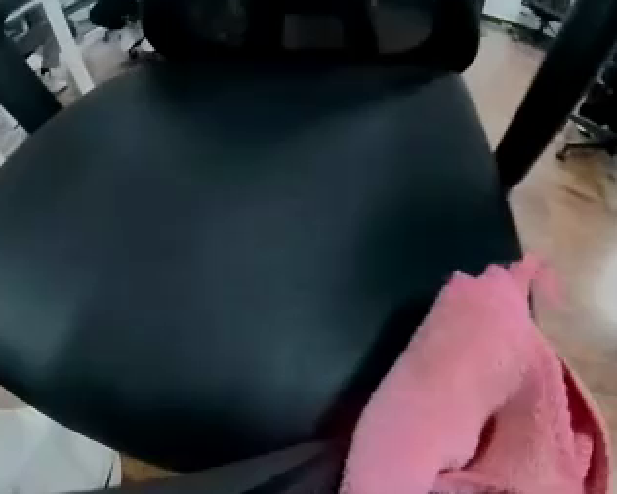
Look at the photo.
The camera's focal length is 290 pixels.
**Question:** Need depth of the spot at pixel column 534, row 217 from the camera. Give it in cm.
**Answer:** 85.4 cm

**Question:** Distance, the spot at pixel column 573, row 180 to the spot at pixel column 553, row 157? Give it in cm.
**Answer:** 13.7 cm

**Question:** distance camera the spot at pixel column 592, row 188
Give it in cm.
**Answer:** 92.2 cm

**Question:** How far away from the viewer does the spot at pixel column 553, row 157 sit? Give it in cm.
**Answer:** 100.6 cm

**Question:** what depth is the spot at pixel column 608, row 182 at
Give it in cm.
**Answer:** 94.0 cm

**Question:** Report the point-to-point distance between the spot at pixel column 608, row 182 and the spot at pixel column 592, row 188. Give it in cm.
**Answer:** 15.7 cm

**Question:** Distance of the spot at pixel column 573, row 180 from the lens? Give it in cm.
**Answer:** 94.2 cm

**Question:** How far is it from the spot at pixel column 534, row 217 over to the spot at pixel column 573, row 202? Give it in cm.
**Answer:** 26.4 cm

